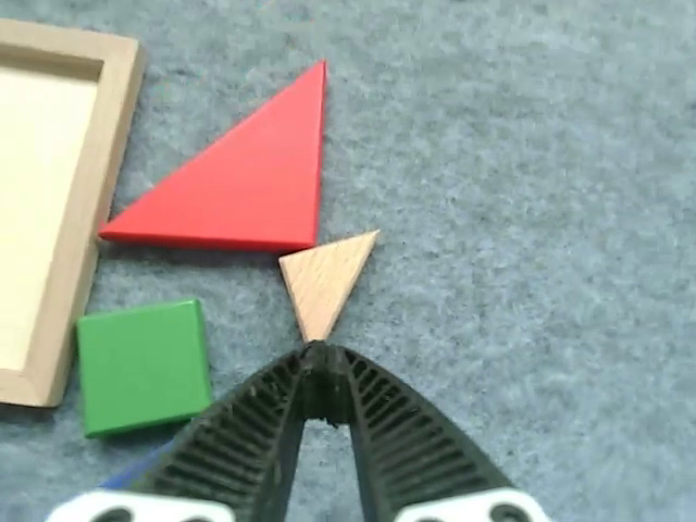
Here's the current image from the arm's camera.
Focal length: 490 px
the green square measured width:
1.4 inches
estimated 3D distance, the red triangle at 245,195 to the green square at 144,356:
2.3 inches
